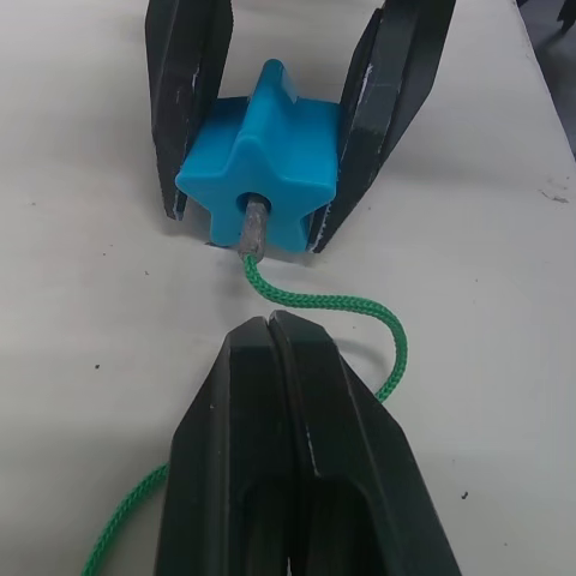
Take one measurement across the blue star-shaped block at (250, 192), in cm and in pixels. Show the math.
Real size ~ 3.8 cm
Edge pixels: (222, 245), (302, 98)
Size in the image = sqrt((302 - 222)**2 + (245 - 98)**2) = 167 px
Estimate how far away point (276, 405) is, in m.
0.066
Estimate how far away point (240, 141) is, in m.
0.093
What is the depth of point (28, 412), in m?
0.093
